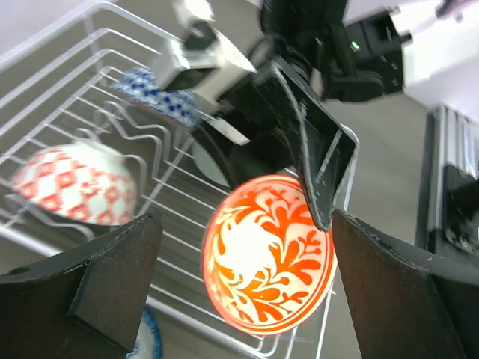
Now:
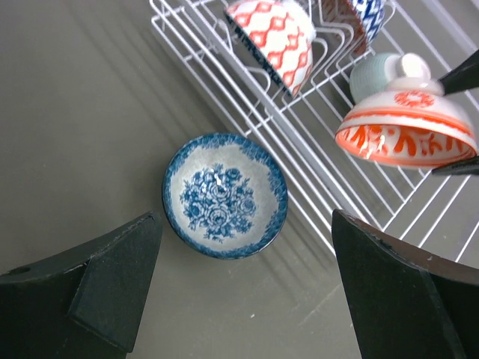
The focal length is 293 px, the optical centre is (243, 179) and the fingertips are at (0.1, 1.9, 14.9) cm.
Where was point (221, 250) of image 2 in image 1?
out of view
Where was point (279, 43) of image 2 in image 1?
[76, 197]
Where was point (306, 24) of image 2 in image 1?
[101, 161]
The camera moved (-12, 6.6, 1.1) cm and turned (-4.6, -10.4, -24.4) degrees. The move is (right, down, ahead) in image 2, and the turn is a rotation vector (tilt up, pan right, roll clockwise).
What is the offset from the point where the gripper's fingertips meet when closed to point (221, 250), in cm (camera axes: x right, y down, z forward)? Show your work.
Same point in image 1: out of view, so can't triangulate
Estimated depth ≈ 26.6 cm
Right of the camera = (x - centre x) · depth / focal length = (221 - 243) · 26.6 / 293 = -2.0 cm
Down from the camera = (y - centre y) · depth / focal length = (250 - 179) · 26.6 / 293 = 6.4 cm
From the fingertips = (right, down, depth) - fingertips = (-2.0, 6.4, 26.6) - (0.1, 1.9, 14.9) = (-2.1, 4.5, 11.7) cm
Between the fingers? no
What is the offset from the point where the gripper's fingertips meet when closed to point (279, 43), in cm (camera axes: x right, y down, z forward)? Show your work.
Same point in image 1: (76, 197)
Lens distortion: small
With the camera's turn undone = (76, 197) rotated by (4.6, 10.4, 24.4) degrees = (150, 119)
Disparity in x = 150 - 279 = -129 px
Pixels from centre = 150 - 243 = -93 px
Depth = (focal length · move right - pixels from centre · move ahead) / disparity = (293 · (-12) - (-93) · 1.1) / (-129) = (-3516 - (-102.3)) / (-129) = -3413.7 / (-129) = 26.5 cm
Right of the camera ≈ 3.3 cm
Down from the camera ≈ -12.5 cm
From the fingertips = (right, down, depth) - fingertips = (3.3, -12.5, 26.5) - (0.1, 1.9, 14.9) = (3.2, -14.4, 11.6) cm
Between the fingers? no
